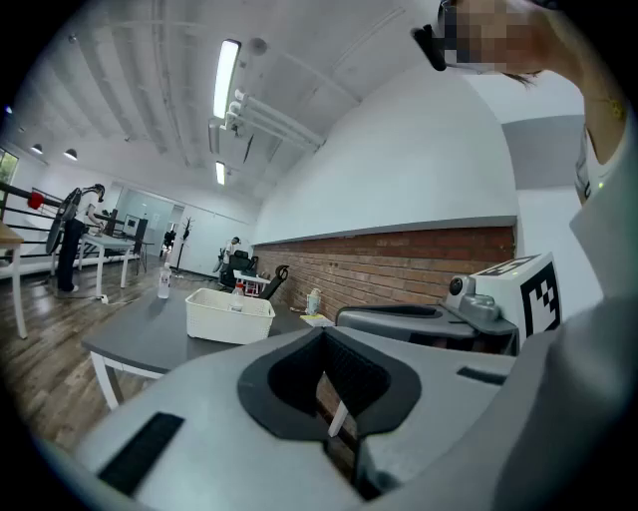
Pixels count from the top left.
From the look of it, the box seen at (229, 317) is 0.5 m from the camera.
Point (306, 153) has a depth from the camera of 2.4 m.
The scene depth at point (291, 259) is 2.0 m.
In camera coordinates, point (375, 232) has a depth of 0.9 m.
